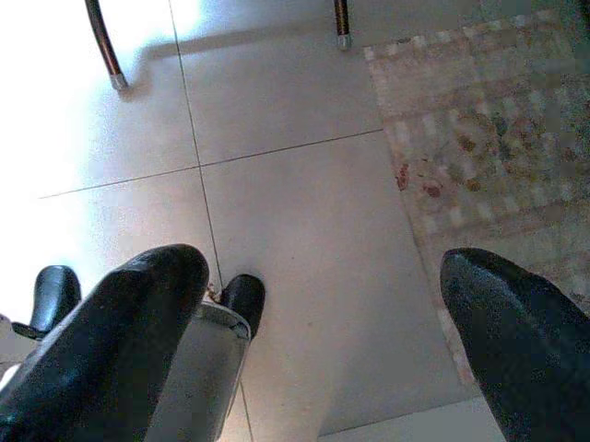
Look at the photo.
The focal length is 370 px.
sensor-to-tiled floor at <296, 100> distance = 68.5cm
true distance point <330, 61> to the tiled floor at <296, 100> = 10.3cm
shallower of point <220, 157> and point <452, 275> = point <452, 275>
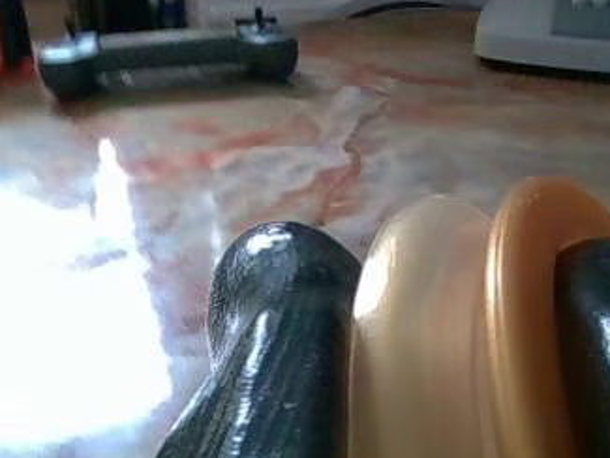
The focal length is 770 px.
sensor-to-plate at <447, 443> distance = 7.1cm
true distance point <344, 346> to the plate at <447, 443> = 1.4cm
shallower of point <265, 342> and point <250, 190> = point <265, 342>
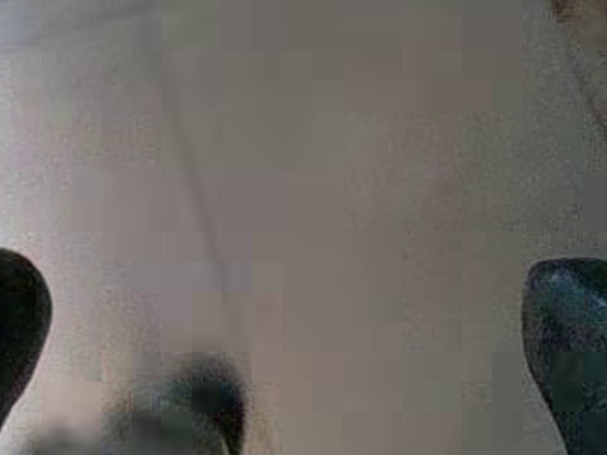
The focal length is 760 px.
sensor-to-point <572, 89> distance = 68.5cm
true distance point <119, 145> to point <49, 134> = 6.2cm
